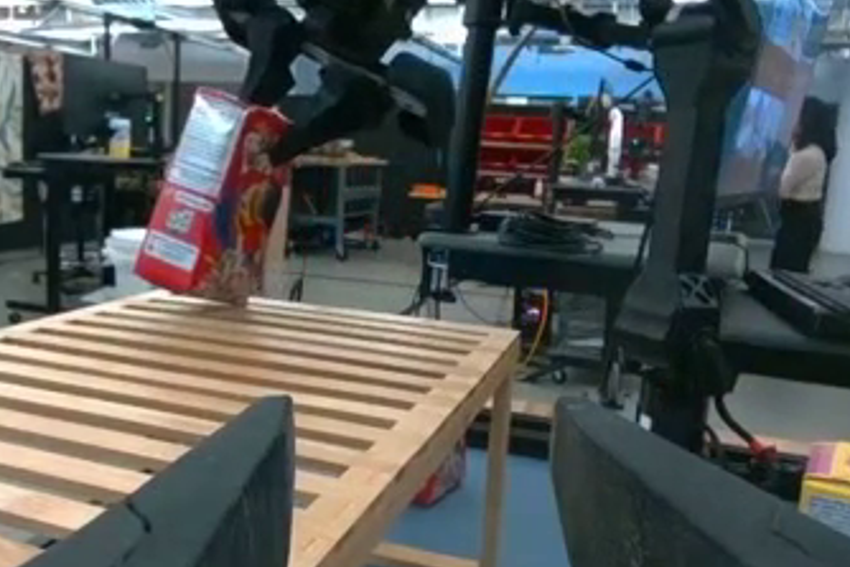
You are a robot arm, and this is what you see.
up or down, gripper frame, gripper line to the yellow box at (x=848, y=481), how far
17.5 centimetres down.
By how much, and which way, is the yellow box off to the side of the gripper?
23.7 centimetres right.
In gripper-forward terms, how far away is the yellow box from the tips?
25.4 centimetres.
